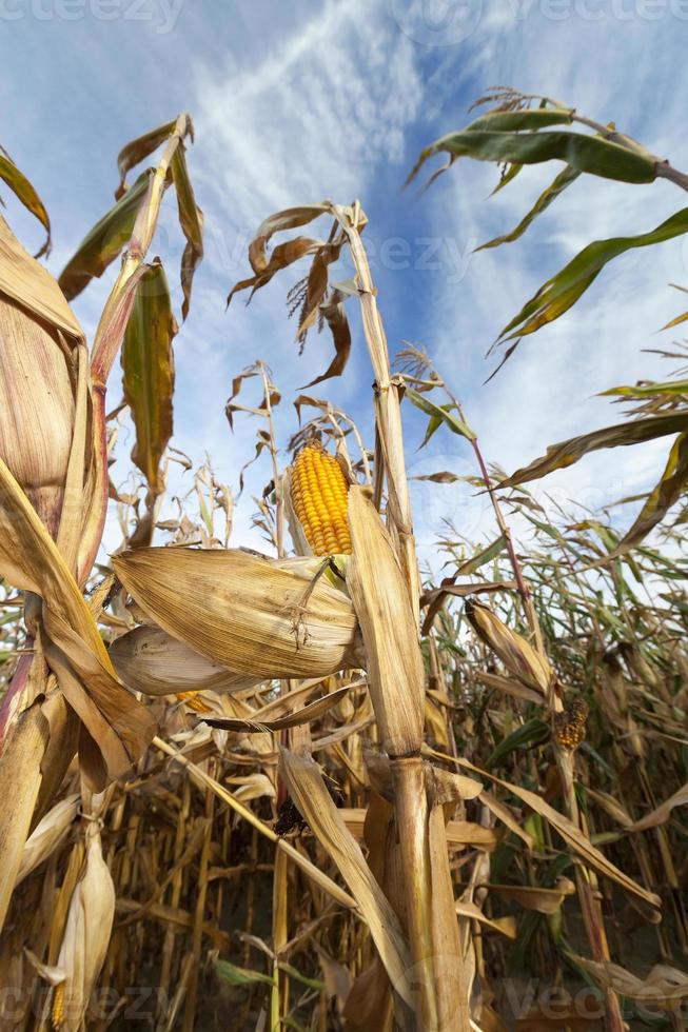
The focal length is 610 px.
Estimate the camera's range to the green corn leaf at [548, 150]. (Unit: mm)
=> The depth is 673 mm.
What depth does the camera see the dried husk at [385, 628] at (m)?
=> It's roughly 0.447 m from the lens.
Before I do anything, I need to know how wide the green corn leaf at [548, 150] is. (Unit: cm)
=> Close to 5.4 cm.
